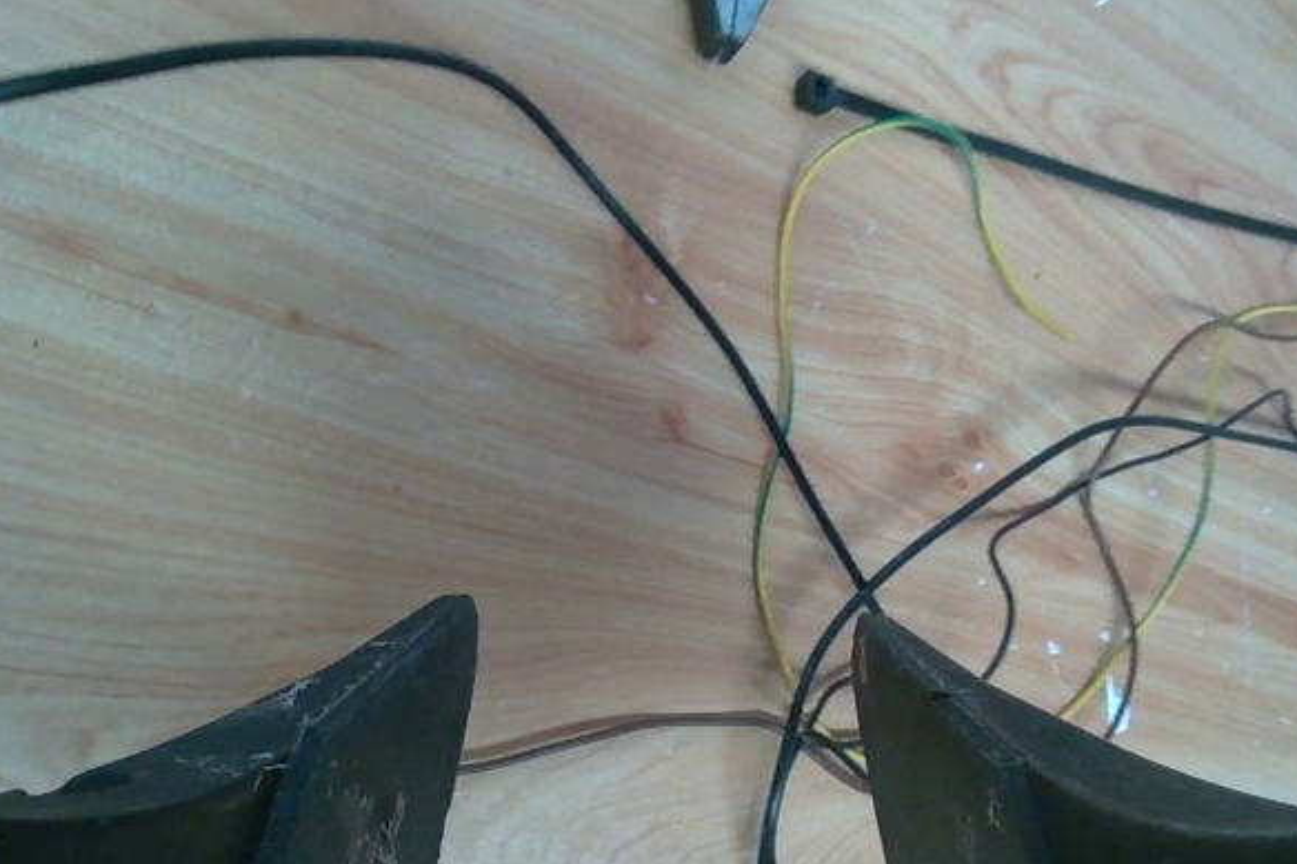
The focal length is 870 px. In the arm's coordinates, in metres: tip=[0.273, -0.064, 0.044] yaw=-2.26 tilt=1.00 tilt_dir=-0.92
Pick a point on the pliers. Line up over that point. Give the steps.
Pliers: pixel (727, 27)
Spot straight below the gripper: (609, 619)
Error right in the picture ≈ 0.016 m
Error up in the picture ≈ 0.122 m
Picture right, in the arm's axes = (cos(yaw), sin(yaw)) = (cos(-2.26), sin(-2.26)) = (-0.636, -0.772)
Picture up, in the arm's axes = (-sin(yaw), cos(yaw)) = (0.772, -0.636)
Move = error right × picture right + error up × picture up = 0.016 × (-0.636, -0.772) + 0.122 × (0.772, -0.636) = (0.084, -0.090) m
Target = tip + move = (0.273, -0.064) + (0.084, -0.090) = (0.357, -0.154) m
Distance to move = √(0.084² + (-0.090)²) = 0.123 m
Lined up to begin with (within 0.02 m)? 0.123 ≥ 0.02, so no
